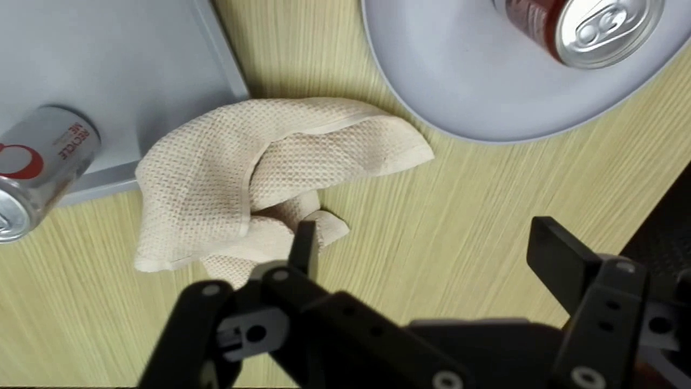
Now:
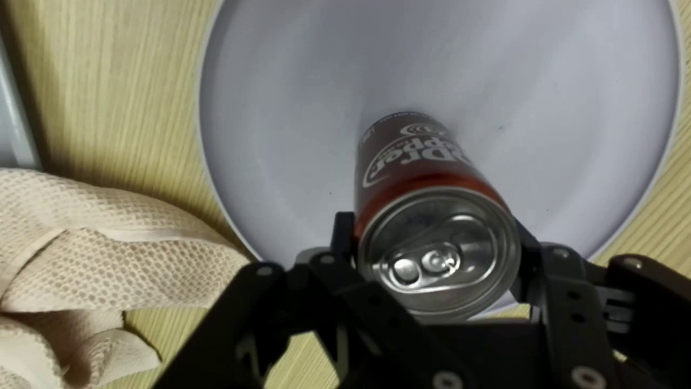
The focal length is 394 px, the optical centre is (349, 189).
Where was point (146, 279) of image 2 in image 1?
[348, 157]
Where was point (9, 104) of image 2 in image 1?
[224, 52]
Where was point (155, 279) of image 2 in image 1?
[353, 156]
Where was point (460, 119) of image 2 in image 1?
out of view
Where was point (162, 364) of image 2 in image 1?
[351, 230]
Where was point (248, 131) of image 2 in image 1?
[399, 18]
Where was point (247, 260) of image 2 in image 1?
[411, 126]
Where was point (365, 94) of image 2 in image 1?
out of view
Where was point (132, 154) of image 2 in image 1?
[308, 67]
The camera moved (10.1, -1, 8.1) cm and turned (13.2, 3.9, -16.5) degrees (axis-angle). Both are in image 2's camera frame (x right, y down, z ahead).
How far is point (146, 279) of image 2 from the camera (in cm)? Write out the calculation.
Match in image 1: (348, 157)
Lens distortion: small
With the camera's turn undone = (348, 157) rotated by (-13.2, -3.9, 16.5) degrees = (317, 244)
Parallax in x = 317 − 146 = 171 px
Pixels from centre = 317 − 349 = -32 px
Depth = (focal length × move right − pixels from centre × move ahead) ÷ parallax = (394 × 10.1 − (-32) × 8.1) ÷ 171 = (3979.4 − (-259.2)) ÷ 171 = 4238.6 ÷ 171 = 24.8 cm
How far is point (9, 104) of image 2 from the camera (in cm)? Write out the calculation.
Match in image 1: (224, 52)
Lens distortion: small
With the camera's turn undone = (224, 52) rotated by (-13.2, -3.9, 16.5) degrees = (233, 113)
Parallax in x = 233 − 9 = 224 px
Pixels from centre = 233 − 349 = -116 px
Depth = (focal length × move right − pixels from centre × move ahead) ÷ parallax = (394 × 10.1 − (-116) × 8.1) ÷ 224 = (3979.4 − (-939.6)) ÷ 224 = 4919 ÷ 224 = 22.0 cm
